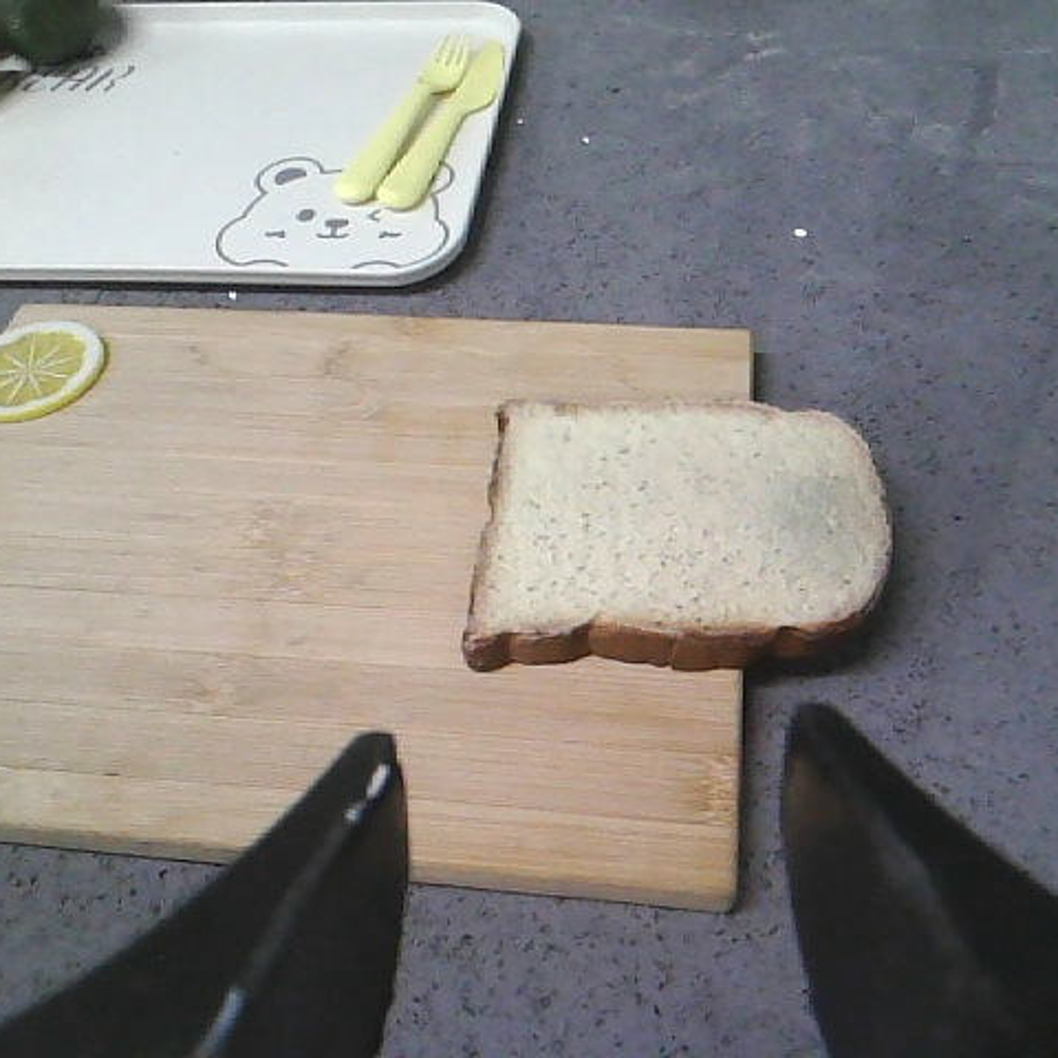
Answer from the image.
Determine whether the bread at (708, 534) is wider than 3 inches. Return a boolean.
true
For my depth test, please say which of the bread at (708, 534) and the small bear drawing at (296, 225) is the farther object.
the small bear drawing
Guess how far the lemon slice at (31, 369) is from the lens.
roughly 18.0 inches
